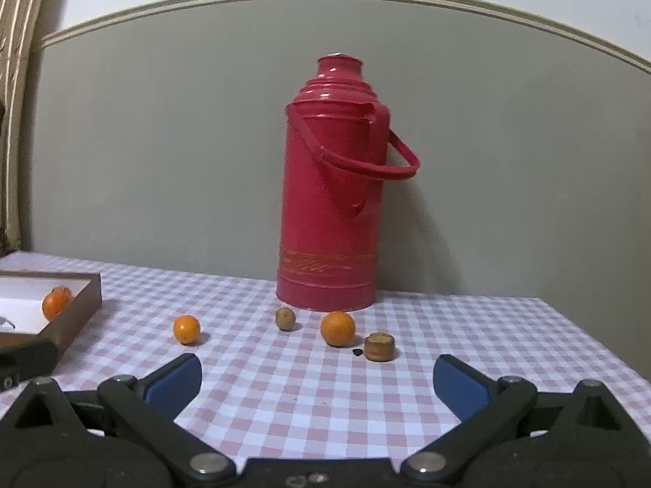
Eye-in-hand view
The real width of the small brown round fruit seen at (379, 346) is roughly 1.3 inches.
Comparing the small brown round fruit seen at (379, 346) with the tall red thermos flask, the object at greater depth is the tall red thermos flask.
